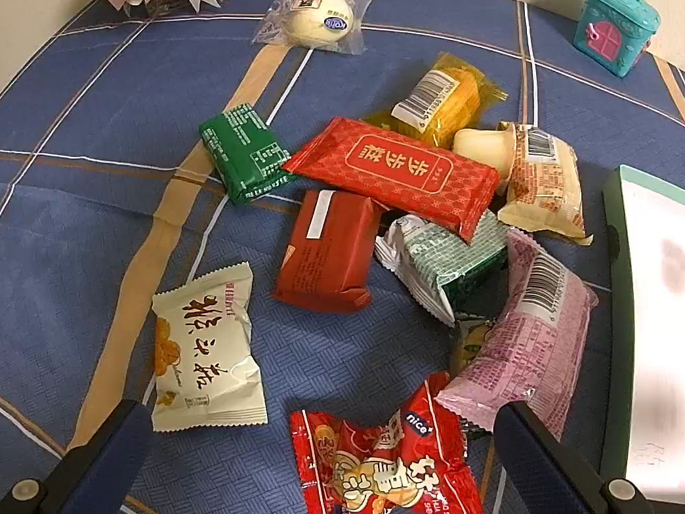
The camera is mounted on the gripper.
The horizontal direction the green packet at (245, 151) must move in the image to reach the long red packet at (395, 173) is right.
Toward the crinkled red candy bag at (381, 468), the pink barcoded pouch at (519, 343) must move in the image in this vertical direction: down.
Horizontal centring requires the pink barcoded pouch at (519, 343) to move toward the left.
